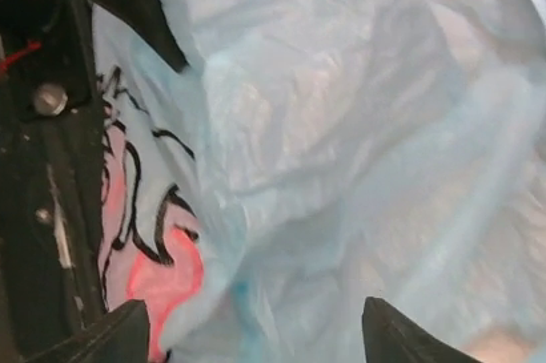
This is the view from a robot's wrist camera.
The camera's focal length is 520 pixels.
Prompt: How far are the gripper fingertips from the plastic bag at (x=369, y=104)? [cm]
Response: 8.9

